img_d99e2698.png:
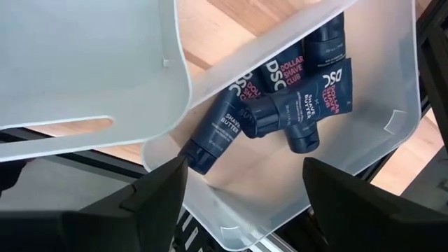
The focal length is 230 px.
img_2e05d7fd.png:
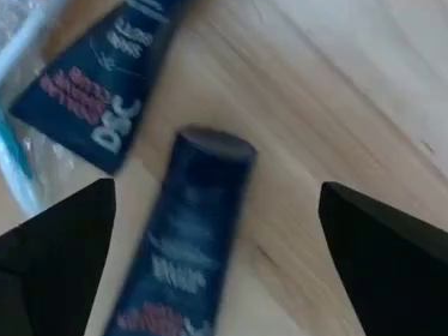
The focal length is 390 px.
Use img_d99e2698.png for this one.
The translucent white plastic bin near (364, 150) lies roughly 0.144 meters from the fingertips.
